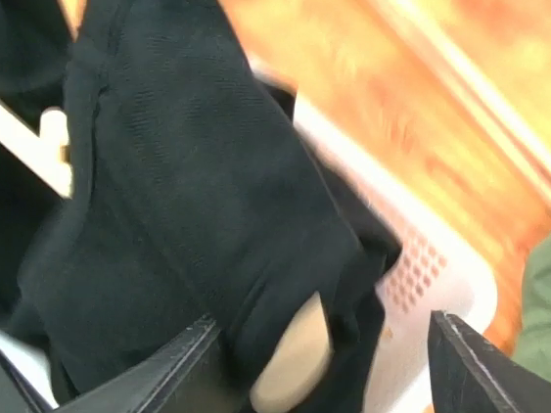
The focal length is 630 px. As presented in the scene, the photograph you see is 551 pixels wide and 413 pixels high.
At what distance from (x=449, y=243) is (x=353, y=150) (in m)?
0.100

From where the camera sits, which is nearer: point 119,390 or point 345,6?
point 119,390

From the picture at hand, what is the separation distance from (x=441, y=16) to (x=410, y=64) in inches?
3.21

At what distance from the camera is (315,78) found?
642mm

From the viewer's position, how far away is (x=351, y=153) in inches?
18.67

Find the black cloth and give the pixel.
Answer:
[186,197]

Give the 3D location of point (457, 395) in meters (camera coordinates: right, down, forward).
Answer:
(0.032, 0.033, 0.105)

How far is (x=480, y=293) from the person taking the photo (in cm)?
42.6

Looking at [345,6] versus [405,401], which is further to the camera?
[345,6]

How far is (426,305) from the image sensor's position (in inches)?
19.09

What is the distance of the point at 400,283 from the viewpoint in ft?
1.631

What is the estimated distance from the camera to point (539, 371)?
462mm

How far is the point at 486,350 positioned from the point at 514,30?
66.3 cm

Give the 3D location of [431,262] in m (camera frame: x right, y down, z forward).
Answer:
(0.117, 0.042, 0.462)

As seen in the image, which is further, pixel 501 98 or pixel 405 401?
pixel 501 98

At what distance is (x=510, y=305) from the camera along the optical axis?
534 mm

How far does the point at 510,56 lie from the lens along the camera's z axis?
67.2 cm

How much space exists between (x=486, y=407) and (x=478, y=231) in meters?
0.509
